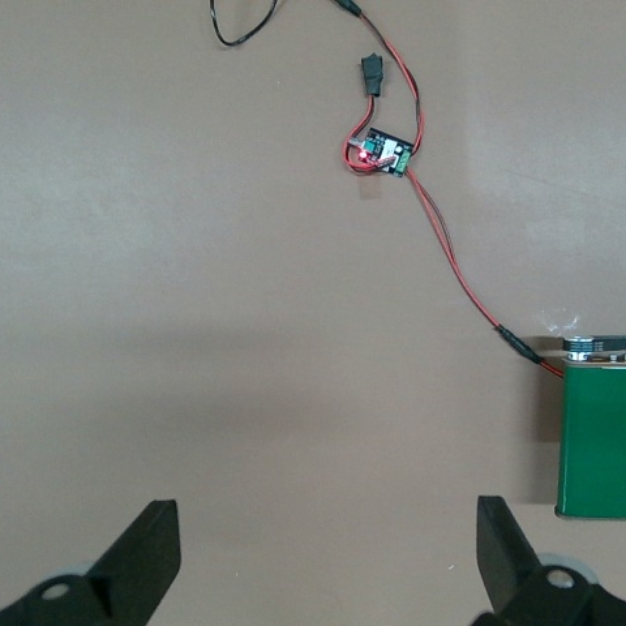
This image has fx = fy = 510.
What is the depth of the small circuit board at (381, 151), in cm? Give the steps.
True size ≈ 4.8 cm
Endpoints: (363, 144), (407, 161)
Size in the image = √((407 - 363)² + (161 - 144)²) = 47 px
Depth = focal length · true size / size in the image = 510 · 4.8 / 47 = 52.1 cm
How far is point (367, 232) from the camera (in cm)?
53.5
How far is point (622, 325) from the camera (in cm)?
53.4
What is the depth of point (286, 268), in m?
0.544
